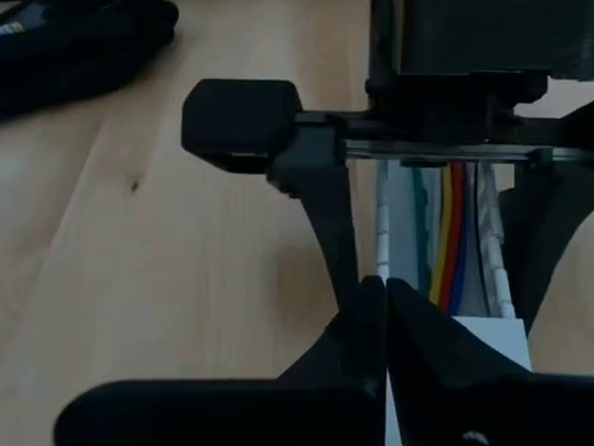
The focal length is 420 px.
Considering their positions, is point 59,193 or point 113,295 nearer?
point 113,295

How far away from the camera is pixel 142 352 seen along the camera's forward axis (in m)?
0.204

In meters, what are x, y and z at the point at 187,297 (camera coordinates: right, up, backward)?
(-0.055, -0.038, -0.219)

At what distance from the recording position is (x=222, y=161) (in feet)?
0.521

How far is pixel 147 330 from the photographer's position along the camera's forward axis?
0.691 ft

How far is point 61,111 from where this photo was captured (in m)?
0.320

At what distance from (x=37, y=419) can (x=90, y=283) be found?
0.067 metres

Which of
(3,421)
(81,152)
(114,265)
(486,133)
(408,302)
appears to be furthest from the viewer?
(81,152)

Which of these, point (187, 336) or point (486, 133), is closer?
point (486, 133)

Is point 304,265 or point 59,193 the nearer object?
point 304,265

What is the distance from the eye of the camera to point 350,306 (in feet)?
0.282

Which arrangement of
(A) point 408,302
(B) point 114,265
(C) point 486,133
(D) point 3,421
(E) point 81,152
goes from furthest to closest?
(E) point 81,152 → (B) point 114,265 → (D) point 3,421 → (C) point 486,133 → (A) point 408,302

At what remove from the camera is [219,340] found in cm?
20.2

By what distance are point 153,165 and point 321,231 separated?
0.162 m

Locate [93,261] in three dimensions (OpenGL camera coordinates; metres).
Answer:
(-0.110, -0.021, -0.239)

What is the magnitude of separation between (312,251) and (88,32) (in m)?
0.221

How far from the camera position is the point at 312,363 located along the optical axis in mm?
64

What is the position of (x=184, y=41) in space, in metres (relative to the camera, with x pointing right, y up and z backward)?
(-0.093, 0.152, -0.361)

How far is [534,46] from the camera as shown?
10.2 cm

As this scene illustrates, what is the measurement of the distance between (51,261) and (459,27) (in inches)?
9.27

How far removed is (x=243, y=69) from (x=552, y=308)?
0.270 metres

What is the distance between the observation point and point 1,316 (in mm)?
226

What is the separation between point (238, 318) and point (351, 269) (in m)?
0.073
